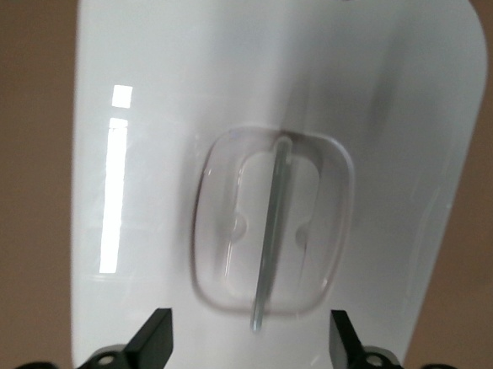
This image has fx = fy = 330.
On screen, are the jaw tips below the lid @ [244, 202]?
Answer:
yes
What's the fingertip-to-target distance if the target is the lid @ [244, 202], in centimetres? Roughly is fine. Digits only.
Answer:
9
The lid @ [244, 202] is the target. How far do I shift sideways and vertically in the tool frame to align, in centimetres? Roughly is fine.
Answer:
1 left, 5 up
